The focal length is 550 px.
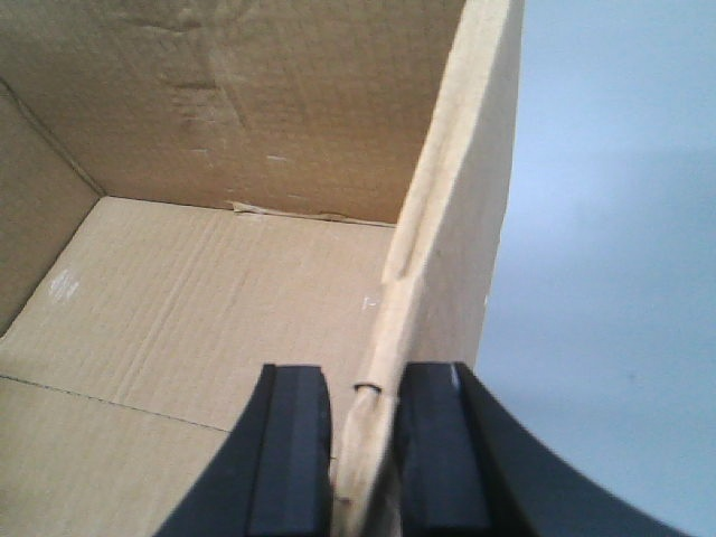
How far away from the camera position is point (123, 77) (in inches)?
12.11

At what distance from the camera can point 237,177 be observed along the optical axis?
0.358 metres

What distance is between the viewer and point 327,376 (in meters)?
0.302

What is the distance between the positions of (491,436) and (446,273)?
0.042 metres

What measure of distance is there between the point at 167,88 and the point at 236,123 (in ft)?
0.133

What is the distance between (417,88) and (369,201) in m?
0.097

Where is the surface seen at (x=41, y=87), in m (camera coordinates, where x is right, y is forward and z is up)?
(-0.189, 0.336, 0.098)

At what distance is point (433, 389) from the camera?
0.311 feet

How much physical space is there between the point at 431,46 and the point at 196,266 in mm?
216

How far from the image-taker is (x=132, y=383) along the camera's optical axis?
0.329m

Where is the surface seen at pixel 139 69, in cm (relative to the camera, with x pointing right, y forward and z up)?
(-11.6, 29.8, 9.6)

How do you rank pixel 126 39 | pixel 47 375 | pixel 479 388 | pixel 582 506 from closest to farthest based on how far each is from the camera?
pixel 582 506
pixel 479 388
pixel 126 39
pixel 47 375

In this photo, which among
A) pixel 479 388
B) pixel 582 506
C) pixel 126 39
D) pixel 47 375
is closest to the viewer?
pixel 582 506

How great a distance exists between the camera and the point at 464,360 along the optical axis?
0.189m

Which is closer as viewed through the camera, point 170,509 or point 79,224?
point 170,509

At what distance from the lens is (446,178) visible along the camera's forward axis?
0.342ft

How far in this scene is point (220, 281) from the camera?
1.170ft

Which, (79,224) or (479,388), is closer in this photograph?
(479,388)

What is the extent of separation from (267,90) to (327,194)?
8.2cm

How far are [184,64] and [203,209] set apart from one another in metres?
0.135

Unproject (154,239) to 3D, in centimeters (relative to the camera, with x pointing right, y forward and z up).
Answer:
(-14.1, 38.9, 0.7)

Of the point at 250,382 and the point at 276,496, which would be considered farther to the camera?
the point at 250,382

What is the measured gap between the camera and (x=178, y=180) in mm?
381
